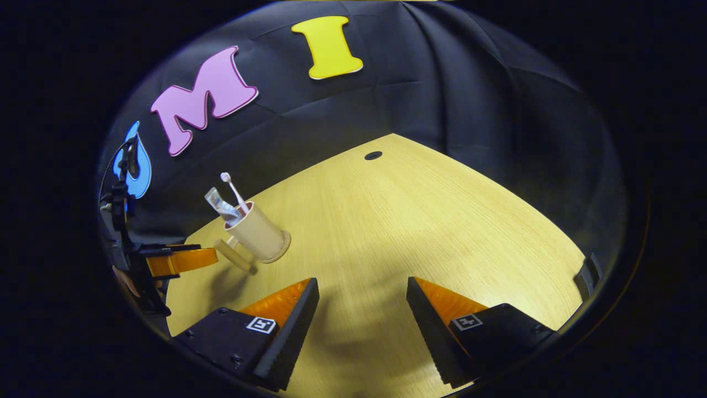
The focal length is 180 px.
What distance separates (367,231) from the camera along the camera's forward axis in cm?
28.1

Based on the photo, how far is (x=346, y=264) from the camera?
0.798ft

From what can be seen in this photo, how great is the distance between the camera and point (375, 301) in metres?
0.182

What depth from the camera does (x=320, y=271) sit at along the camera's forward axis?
247mm

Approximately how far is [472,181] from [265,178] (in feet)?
2.030

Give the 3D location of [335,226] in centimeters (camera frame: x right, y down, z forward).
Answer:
(-3.4, 4.6, 31.8)

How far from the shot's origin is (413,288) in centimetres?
12.4

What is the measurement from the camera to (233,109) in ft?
1.157

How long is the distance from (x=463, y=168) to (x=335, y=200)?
0.945 feet

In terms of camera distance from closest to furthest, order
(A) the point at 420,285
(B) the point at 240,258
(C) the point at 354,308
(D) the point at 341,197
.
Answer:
(A) the point at 420,285
(C) the point at 354,308
(B) the point at 240,258
(D) the point at 341,197

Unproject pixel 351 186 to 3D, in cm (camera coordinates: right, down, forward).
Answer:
(-0.6, -4.6, 41.0)

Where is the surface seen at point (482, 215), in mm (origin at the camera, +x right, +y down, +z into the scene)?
(193, 19, 215)

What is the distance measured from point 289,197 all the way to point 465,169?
0.457m

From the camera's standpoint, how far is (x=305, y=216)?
37.7cm

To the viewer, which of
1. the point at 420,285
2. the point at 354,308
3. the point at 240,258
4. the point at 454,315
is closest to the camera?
the point at 454,315

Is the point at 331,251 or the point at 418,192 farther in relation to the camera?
the point at 418,192

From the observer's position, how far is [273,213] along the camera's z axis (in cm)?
44.7

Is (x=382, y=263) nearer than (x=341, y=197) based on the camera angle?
Yes

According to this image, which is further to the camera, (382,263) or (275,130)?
(275,130)

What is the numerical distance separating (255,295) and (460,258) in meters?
0.332

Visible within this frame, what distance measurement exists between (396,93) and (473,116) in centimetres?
27.0

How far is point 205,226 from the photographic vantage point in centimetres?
58.7

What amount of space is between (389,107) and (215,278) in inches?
31.00
